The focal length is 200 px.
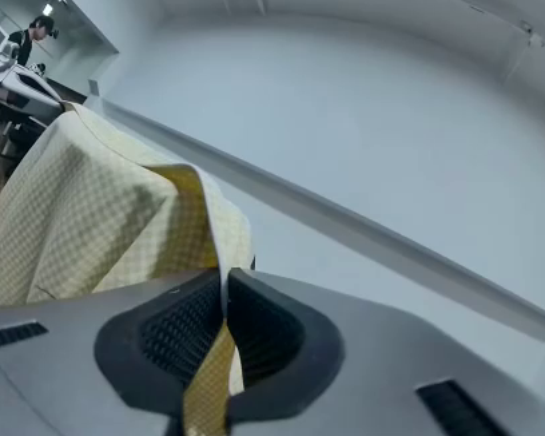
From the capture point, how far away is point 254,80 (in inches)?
53.98

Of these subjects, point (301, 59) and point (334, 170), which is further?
point (301, 59)

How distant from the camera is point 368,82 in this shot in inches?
48.16

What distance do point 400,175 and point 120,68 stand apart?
338.4 cm

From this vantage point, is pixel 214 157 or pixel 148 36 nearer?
pixel 214 157

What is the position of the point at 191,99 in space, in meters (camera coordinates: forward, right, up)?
(1.445, -0.675, 1.006)

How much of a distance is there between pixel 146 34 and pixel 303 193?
3194mm

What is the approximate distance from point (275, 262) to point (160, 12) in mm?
3686

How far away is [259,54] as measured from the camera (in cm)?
142.5

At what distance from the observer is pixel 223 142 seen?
1.317m

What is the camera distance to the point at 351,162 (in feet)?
3.806

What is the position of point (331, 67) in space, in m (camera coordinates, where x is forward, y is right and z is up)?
(1.284, 0.507, 1.101)

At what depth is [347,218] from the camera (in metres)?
1.195

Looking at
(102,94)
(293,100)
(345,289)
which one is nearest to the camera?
(345,289)

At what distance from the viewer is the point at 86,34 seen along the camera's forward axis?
6.024 feet

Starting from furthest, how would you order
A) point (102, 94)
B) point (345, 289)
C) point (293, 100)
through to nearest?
1. point (102, 94)
2. point (293, 100)
3. point (345, 289)

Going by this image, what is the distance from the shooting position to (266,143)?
1.262m

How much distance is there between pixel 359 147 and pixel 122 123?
229.1 centimetres

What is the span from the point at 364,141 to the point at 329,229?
57.0cm

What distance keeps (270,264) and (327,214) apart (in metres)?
0.437

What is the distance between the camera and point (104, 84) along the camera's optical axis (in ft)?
5.671

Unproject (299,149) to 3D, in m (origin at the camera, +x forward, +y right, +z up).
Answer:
(1.222, 0.180, 0.418)

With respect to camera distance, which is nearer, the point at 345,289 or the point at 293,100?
the point at 345,289
